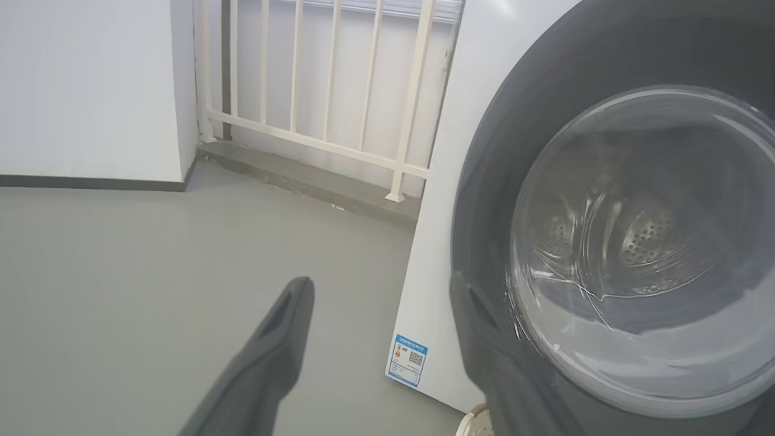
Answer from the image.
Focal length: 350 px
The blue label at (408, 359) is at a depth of 69.5 centimeters.
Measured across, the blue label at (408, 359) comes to 7.0 centimeters.
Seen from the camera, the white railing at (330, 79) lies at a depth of 156.2 centimeters.
